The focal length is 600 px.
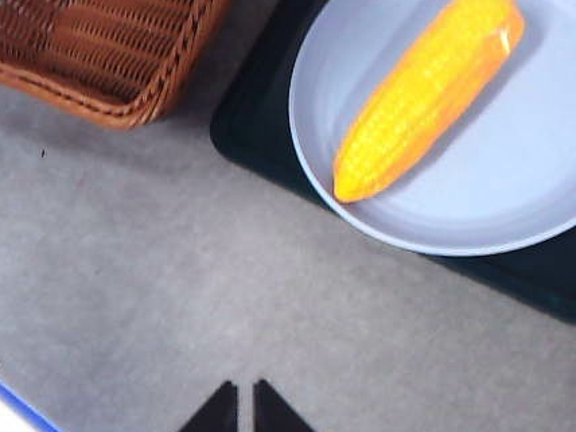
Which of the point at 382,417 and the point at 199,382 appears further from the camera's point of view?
the point at 199,382

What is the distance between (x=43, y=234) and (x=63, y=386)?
11.2 centimetres

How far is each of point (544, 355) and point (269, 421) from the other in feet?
0.871

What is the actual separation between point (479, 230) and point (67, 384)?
273mm

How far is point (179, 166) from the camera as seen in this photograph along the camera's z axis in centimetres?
41.7

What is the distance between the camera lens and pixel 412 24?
39.8cm

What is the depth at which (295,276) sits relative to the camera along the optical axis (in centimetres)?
37.1

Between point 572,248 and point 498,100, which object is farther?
point 498,100

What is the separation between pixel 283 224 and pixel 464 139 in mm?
117

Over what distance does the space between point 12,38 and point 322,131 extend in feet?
0.844

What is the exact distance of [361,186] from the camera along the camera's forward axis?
344 mm

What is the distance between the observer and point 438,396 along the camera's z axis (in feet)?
1.077

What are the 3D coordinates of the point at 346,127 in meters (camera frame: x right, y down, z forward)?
(0.036, -0.055, 0.384)

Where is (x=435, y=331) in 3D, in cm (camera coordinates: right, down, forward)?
(8.1, 6.4, 34.0)

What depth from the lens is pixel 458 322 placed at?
0.338 metres

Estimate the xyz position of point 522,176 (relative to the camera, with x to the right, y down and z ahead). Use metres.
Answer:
(0.129, -0.021, 0.349)

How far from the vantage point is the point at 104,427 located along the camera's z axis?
0.370m

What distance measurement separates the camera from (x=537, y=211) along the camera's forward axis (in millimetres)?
334

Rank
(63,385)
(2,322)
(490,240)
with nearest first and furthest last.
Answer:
1. (490,240)
2. (63,385)
3. (2,322)

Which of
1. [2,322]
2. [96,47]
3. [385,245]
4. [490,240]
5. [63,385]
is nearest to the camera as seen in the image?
[490,240]

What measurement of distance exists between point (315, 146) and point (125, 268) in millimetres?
151

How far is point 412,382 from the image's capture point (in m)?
0.333

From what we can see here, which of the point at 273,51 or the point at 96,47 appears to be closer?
the point at 273,51
